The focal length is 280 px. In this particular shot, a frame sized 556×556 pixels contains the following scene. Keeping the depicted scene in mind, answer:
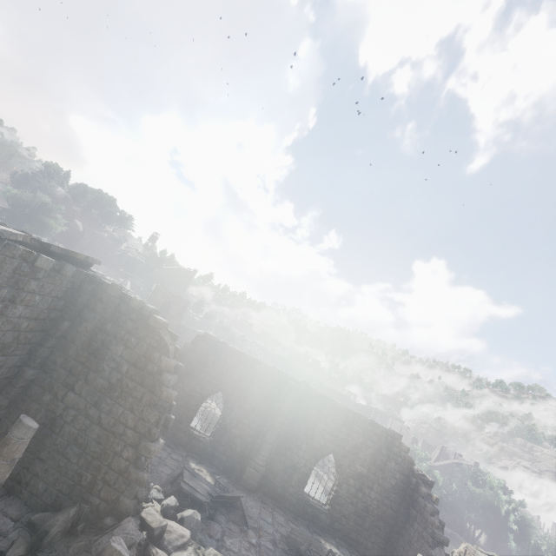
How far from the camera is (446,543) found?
556 inches

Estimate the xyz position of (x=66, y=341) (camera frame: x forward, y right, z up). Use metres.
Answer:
(10.05, -7.65, -2.31)

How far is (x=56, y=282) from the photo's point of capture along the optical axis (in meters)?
9.23

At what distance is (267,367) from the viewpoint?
62.6ft

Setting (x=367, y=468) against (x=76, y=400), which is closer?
(x=76, y=400)

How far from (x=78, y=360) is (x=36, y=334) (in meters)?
1.55

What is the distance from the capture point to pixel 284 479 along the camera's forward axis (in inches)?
685

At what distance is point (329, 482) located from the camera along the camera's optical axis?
3834 centimetres

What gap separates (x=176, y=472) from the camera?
14609mm

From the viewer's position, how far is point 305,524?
16.2 metres

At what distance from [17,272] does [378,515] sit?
72.1 ft

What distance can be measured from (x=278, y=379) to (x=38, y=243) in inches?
589

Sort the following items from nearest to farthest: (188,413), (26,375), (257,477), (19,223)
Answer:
(26,375) < (257,477) < (188,413) < (19,223)

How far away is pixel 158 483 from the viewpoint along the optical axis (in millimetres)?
12961

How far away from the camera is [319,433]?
1817cm

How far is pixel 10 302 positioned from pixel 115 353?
3.35 meters

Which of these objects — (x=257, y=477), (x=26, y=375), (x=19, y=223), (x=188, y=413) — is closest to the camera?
(x=26, y=375)

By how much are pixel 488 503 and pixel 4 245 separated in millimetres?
71053

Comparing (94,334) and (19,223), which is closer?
(94,334)

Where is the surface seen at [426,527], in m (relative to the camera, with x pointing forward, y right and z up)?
(14.98, 7.98, -13.46)

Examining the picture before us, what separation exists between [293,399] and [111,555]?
13.1m

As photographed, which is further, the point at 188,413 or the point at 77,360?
the point at 188,413

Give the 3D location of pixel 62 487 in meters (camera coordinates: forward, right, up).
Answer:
(8.77, -6.81, -6.62)
